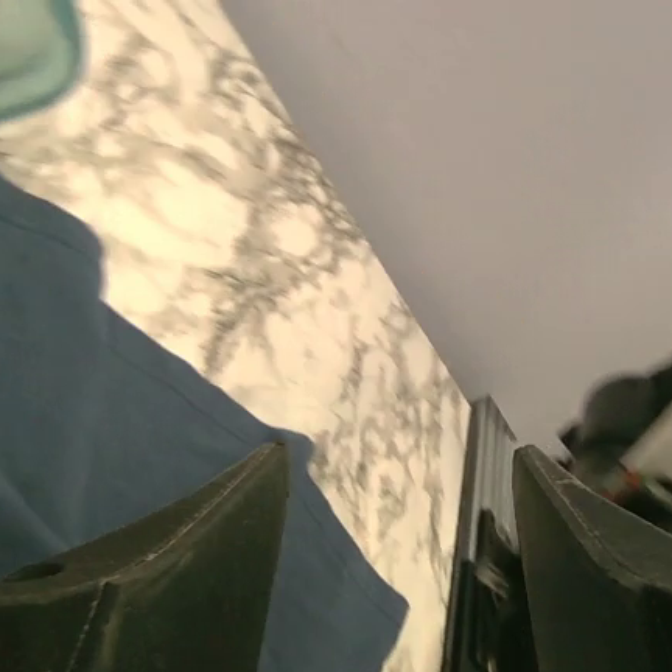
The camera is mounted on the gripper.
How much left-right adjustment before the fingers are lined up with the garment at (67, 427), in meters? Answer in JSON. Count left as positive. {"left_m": 0.159}
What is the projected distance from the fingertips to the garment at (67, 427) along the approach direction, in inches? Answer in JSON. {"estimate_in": 3.2}
